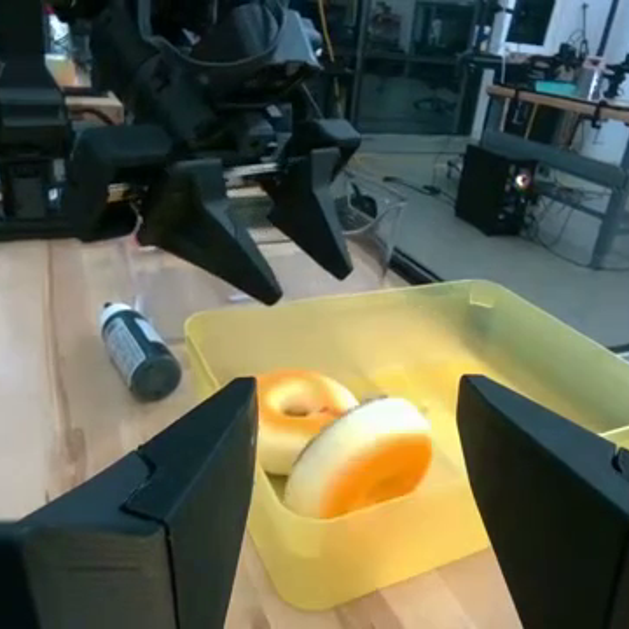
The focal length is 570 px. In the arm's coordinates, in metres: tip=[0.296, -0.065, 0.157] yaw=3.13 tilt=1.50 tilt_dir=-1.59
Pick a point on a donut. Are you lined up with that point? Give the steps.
Donut: at (364, 462)
Spot straight below the gripper: below the picture
Gap right in the picture ≈ 0.015 m
Gap up in the picture ≈ 0.110 m
Picture right, in the arm's axes = (cos(yaw), sin(yaw)) = (cos(3.13), sin(3.13)) = (-1.000, 0.012)
Picture up, in the arm's axes = (-sin(yaw), cos(yaw)) = (-0.012, -1.000)
Move = gap right × picture right + gap up × picture up = 0.015 × (-1.000, 0.012) + 0.110 × (-0.012, -1.000) = (-0.016, -0.110) m
Target = tip + move = (0.296, -0.065) + (-0.016, -0.110) = (0.280, -0.175) m
Length of the move = √((-0.016)² + (-0.110)²) = 0.111 m
Lined up (within 0.02 m)? 0.111 ≥ 0.02, so no
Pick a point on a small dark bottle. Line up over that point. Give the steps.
Small dark bottle: at (142, 359)
Spot straight below the gripper: below the picture
Gap right in the picture ≈ -0.121 m
Gap up in the picture ≈ 0.236 m
Picture right, in the arm's axes = (cos(yaw), sin(yaw)) = (cos(3.13), sin(3.13)) = (-1.000, 0.012)
Picture up, in the arm's axes = (-sin(yaw), cos(yaw)) = (-0.012, -1.000)
Move = gap right × picture right + gap up × picture up = -0.121 × (-1.000, 0.012) + 0.236 × (-0.012, -1.000) = (0.118, -0.237) m
Target = tip + move = (0.296, -0.065) + (0.118, -0.237) = (0.414, -0.302) m
Length of the move = √(0.118² + (-0.237)²) = 0.265 m
Lined up before the move (within 0.02 m)? 0.265 ≥ 0.02, so no
